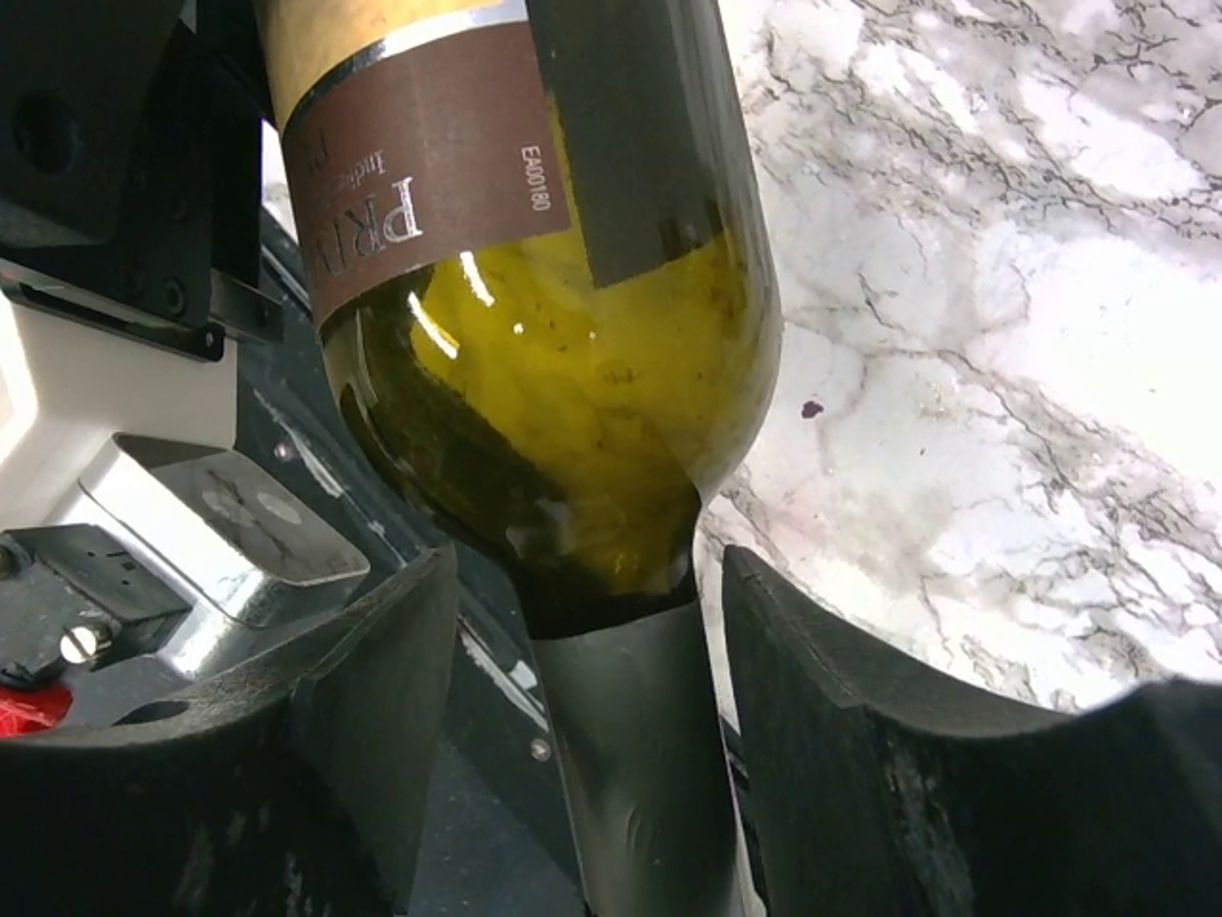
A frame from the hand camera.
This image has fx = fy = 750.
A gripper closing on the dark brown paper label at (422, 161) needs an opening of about 1 inch.
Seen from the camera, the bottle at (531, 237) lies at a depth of 4 inches.
